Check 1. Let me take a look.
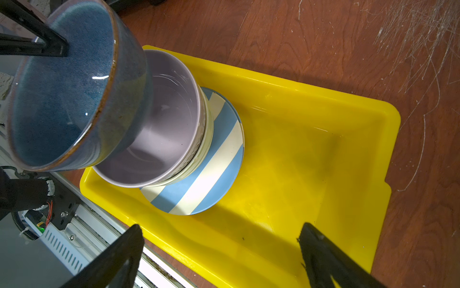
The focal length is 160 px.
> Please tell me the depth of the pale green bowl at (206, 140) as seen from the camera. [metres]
About 0.203 meters.
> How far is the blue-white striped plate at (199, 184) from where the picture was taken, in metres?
About 0.258 meters.
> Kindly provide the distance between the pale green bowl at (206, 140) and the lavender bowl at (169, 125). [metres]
About 0.067 meters.
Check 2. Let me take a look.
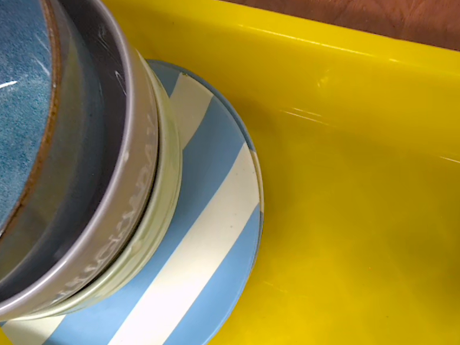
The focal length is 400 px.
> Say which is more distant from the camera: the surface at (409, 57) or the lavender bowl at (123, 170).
The surface at (409, 57).
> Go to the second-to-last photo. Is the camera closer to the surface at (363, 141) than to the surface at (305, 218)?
Yep.
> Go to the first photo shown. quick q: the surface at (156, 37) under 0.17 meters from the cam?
Nope.
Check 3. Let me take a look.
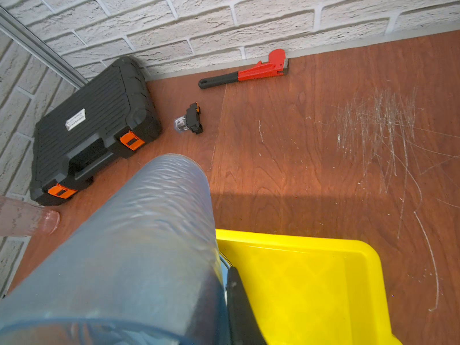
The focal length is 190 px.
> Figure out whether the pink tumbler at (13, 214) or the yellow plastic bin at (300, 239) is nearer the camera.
The yellow plastic bin.
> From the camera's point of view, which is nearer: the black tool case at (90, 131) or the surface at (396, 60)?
The surface at (396, 60).
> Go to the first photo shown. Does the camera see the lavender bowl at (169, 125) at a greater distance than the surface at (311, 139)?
Nope.
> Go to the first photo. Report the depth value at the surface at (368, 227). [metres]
About 0.156 meters.
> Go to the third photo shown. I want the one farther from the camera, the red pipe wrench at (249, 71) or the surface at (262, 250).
The red pipe wrench at (249, 71).
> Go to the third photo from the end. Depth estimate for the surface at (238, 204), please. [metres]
About 0.277 meters.
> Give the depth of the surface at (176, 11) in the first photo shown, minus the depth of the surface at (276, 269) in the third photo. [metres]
0.082 meters.
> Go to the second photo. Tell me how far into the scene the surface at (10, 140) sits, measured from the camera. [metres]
About 0.209 meters.
